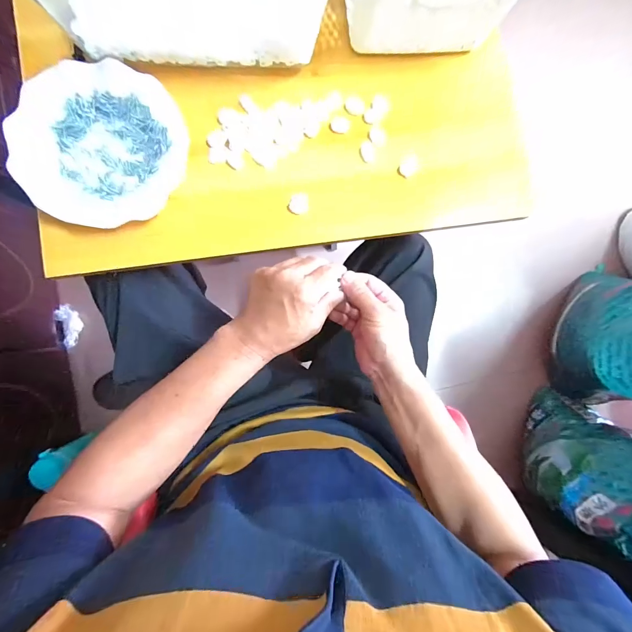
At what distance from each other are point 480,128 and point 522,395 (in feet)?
2.91

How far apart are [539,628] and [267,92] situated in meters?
0.54

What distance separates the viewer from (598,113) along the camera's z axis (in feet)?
3.30

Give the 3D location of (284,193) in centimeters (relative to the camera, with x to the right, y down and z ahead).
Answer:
(-3.8, -15.0, 40.6)

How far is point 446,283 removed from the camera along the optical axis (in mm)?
1086

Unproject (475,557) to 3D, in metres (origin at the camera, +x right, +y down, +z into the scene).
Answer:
(0.121, 0.183, 0.250)

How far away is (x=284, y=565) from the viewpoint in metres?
0.23

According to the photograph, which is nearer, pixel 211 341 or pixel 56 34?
pixel 211 341

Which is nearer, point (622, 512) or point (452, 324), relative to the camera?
point (622, 512)

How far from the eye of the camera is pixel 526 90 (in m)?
1.13

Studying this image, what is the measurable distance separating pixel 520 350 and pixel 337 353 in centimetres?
80.9

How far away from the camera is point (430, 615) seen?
0.20 m

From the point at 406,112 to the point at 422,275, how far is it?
0.22m

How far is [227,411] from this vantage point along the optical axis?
17.28 inches

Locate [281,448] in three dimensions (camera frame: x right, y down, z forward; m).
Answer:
(-0.038, 0.145, 0.362)

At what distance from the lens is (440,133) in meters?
0.41

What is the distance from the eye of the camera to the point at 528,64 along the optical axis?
109.8cm

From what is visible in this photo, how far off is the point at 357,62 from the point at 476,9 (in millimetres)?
139

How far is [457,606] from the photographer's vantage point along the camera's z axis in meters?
0.21

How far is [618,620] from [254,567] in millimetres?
258

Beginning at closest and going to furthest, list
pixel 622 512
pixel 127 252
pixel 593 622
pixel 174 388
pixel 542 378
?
pixel 593 622 < pixel 174 388 < pixel 127 252 < pixel 622 512 < pixel 542 378

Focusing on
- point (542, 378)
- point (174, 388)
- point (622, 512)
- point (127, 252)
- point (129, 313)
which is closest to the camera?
point (174, 388)

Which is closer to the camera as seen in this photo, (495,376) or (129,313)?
(129,313)
